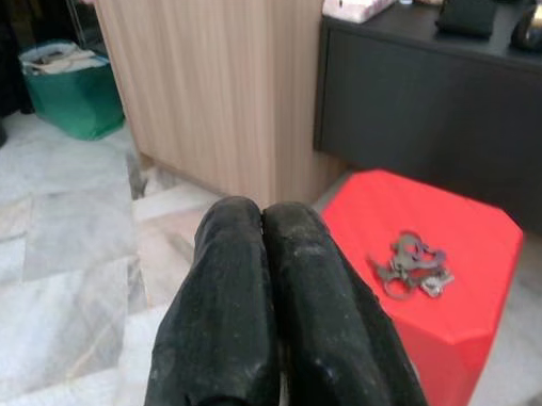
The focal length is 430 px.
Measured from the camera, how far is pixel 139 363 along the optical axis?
3.147 feet

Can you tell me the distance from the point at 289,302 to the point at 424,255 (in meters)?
0.574

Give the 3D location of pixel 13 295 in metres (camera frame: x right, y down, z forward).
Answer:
(-0.690, 0.249, 1.100)

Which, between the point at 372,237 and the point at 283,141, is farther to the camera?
the point at 283,141

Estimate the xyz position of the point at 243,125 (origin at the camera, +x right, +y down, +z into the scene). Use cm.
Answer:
(-6.8, -19.0, 104.1)

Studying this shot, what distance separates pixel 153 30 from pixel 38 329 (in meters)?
0.807

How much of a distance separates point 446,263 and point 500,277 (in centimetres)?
6.7

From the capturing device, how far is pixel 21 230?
4.204 feet

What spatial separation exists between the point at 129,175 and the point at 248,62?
0.730 m

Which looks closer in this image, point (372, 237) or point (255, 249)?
point (255, 249)

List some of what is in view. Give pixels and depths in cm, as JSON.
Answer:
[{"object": "keys", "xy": [410, 264], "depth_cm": 57.5}]

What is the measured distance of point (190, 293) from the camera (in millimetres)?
62

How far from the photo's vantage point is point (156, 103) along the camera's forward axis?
4.025 feet

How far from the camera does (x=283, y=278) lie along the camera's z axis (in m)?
0.067

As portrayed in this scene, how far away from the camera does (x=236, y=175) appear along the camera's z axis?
1166mm

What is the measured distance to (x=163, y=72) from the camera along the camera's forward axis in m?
1.132

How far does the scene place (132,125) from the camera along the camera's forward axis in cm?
136.7

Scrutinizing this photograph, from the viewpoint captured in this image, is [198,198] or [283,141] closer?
[283,141]
